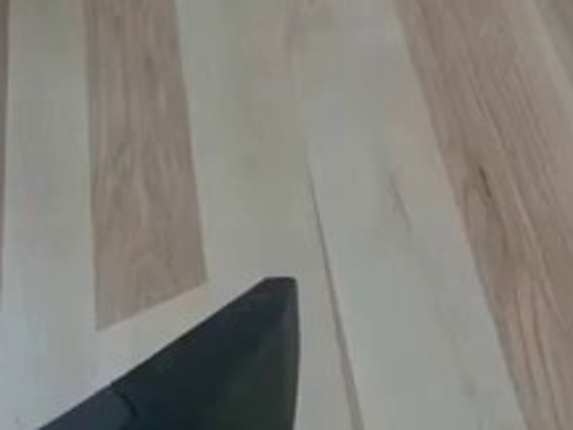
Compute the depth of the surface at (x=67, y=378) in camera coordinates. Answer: 0.305 m
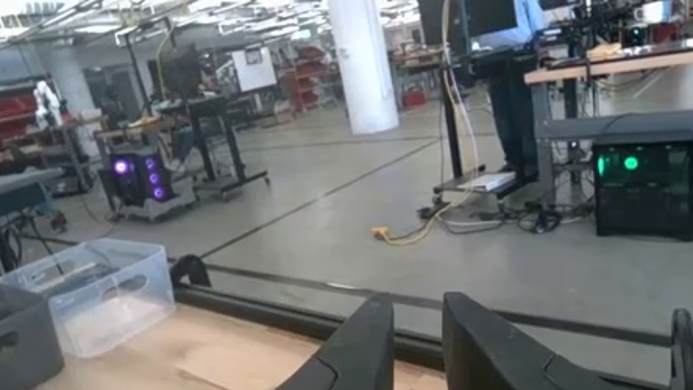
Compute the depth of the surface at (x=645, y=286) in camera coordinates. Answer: 2.026 m
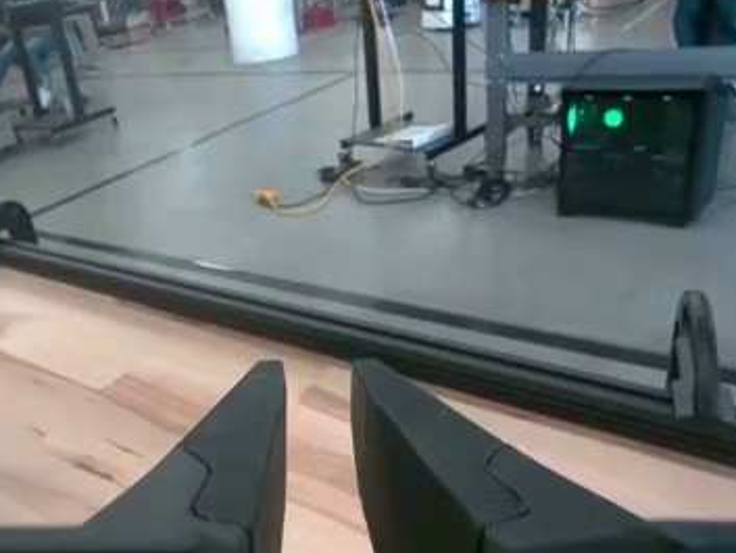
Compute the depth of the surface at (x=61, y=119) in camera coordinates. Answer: 4.033 m
